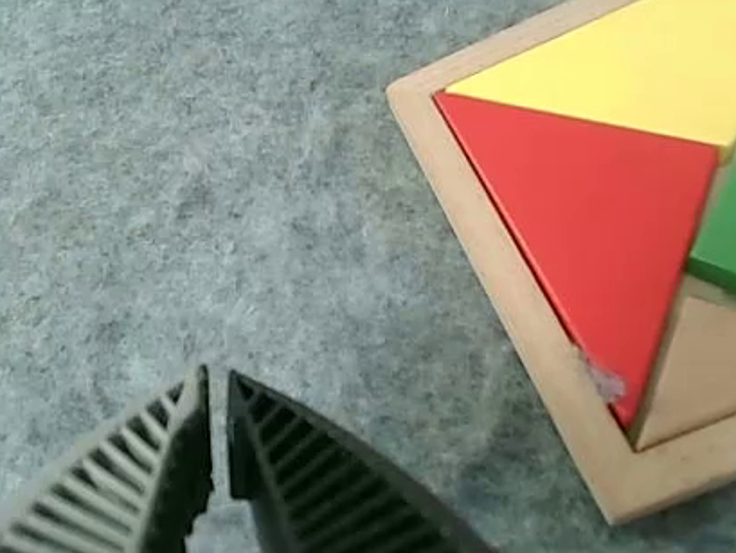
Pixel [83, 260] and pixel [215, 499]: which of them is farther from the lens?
pixel [83, 260]
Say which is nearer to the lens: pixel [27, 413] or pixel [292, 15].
pixel [27, 413]
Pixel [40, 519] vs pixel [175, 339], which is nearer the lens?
pixel [40, 519]
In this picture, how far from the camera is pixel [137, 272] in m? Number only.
0.218
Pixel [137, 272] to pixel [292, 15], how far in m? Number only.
0.095
